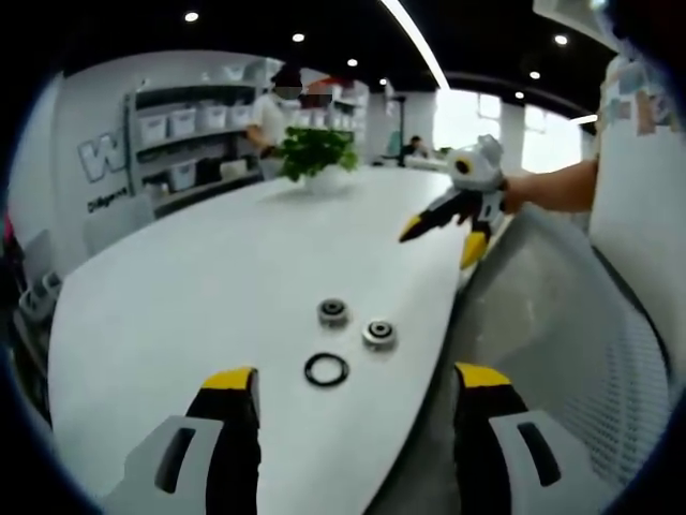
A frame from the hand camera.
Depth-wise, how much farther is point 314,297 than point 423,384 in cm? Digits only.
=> 13.1
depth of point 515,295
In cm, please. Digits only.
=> 23.8
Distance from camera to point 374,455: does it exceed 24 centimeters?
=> no
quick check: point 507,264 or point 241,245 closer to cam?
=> point 507,264
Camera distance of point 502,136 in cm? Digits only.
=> 350.9
